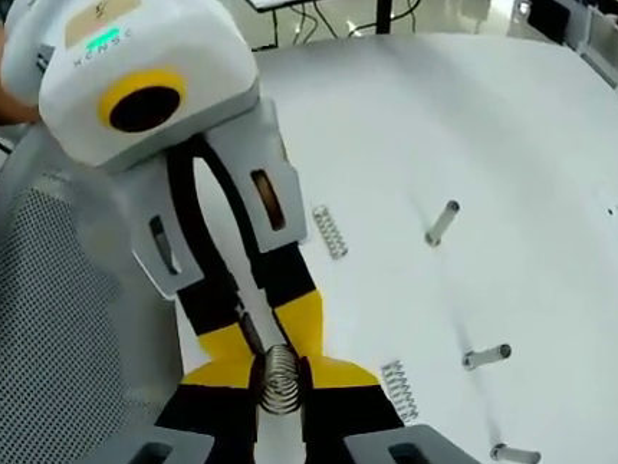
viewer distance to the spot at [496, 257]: 27 cm
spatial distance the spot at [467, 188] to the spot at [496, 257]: 9 cm
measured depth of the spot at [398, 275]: 26 cm
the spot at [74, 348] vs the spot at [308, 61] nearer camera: the spot at [74, 348]
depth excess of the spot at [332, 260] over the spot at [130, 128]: 20 cm
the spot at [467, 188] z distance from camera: 31 cm
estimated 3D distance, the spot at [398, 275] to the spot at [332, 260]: 6 cm
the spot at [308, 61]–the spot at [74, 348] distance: 50 cm
